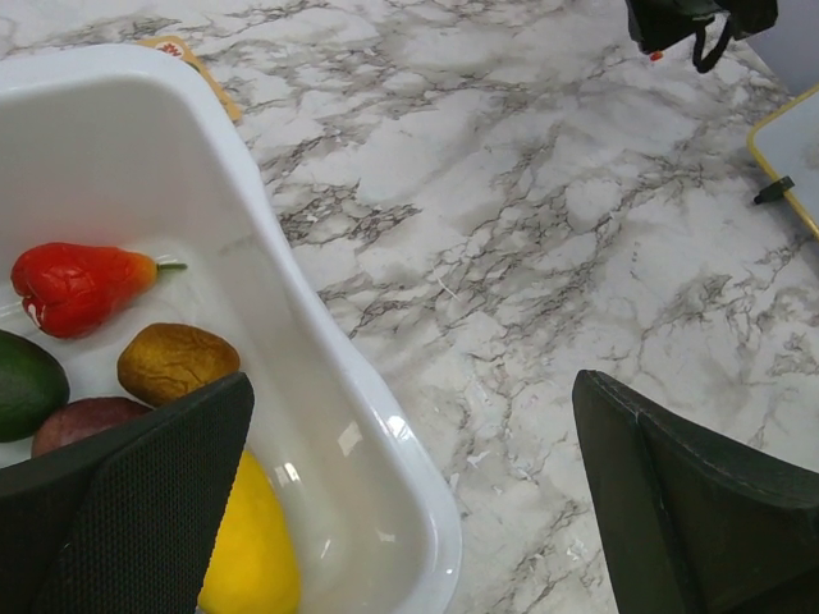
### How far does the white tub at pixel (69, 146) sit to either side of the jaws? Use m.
0.186 to the left

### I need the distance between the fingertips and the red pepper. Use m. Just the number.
0.264

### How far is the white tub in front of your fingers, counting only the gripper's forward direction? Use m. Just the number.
0.173

